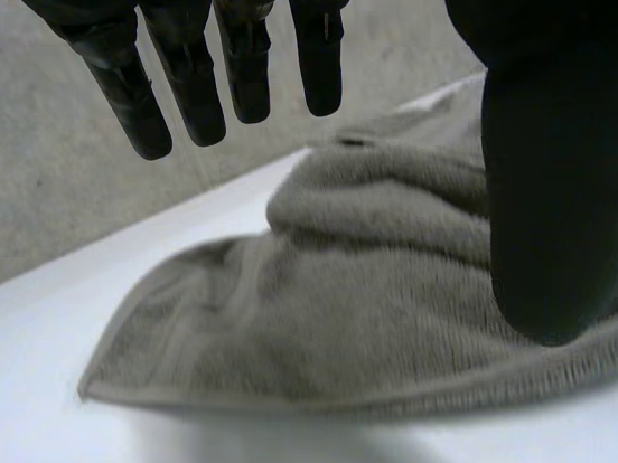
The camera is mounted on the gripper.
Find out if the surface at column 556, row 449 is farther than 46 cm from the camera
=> Nope.
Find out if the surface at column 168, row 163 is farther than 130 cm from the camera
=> Nope.
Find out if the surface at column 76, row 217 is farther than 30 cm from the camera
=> Yep.
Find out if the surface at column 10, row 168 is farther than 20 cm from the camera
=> Yep.
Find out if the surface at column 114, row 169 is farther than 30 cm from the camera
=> Yep.
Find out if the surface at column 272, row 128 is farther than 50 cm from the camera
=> Yep.
